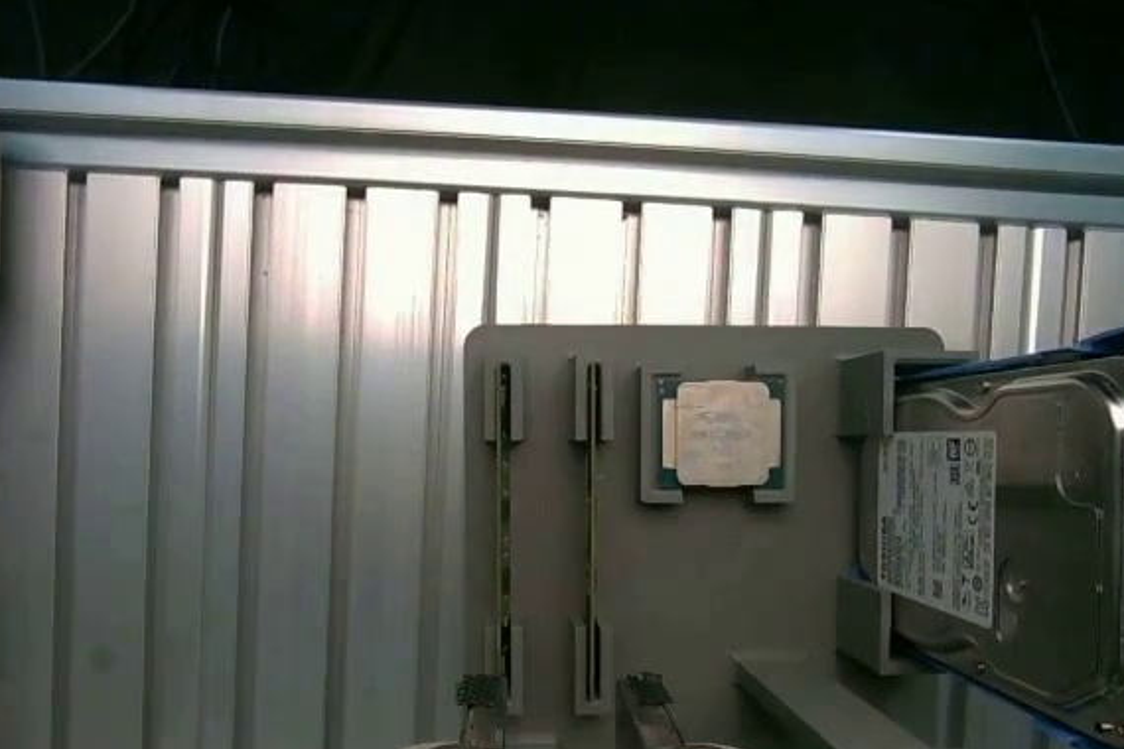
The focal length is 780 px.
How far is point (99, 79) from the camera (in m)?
1.151
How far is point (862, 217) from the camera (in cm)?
34.0
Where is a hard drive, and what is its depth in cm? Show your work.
Position in the image: (1004, 491)
Edges: (1003, 691), (1005, 368)
Span in the image = sqrt((1005 - 1003)^2 + (691 - 368)^2) = 323 px
Actual span ≈ 9.9 cm
Depth = focal length * actual span / span in the image = 780 * 9.9 / 323 = 23.9 cm
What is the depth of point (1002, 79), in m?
1.175
